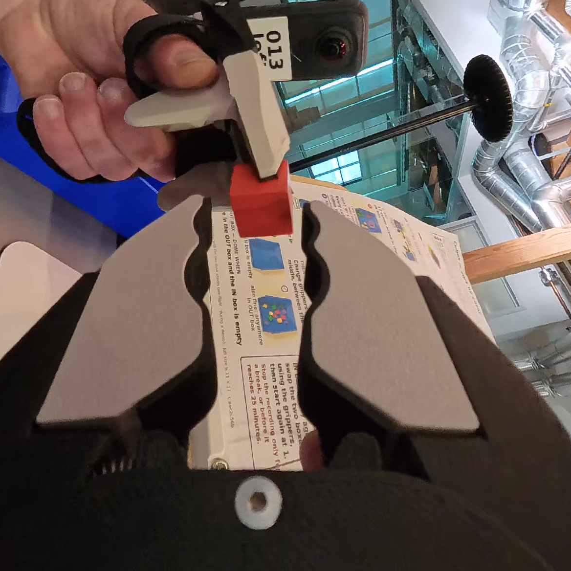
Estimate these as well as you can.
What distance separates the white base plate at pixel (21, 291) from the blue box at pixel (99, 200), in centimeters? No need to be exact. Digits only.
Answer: 14
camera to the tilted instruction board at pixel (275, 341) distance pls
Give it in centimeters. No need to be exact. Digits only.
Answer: 32
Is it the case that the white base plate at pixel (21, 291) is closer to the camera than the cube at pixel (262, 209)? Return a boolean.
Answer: false
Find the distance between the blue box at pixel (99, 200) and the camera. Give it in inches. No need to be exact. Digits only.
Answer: 17
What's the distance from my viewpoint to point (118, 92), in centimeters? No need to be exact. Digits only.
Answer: 17
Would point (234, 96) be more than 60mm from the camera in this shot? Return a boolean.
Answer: true
